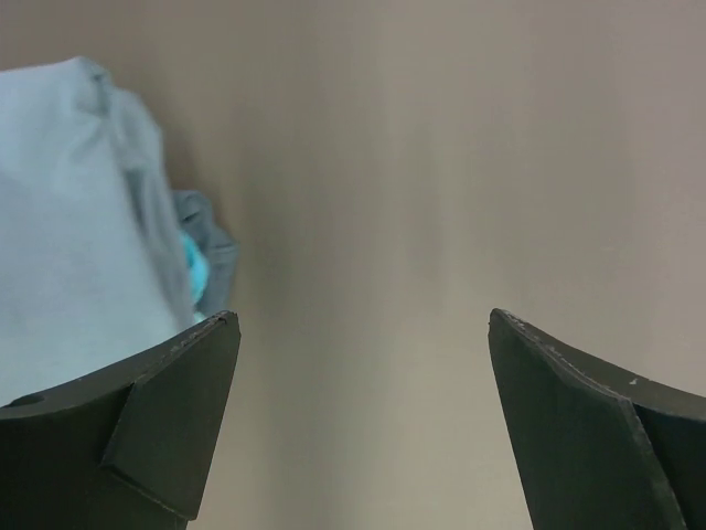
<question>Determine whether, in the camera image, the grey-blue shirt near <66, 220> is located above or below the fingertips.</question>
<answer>Above.</answer>
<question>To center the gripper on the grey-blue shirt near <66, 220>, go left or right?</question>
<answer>Left.</answer>
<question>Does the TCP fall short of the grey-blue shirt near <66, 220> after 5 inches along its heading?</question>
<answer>No.</answer>
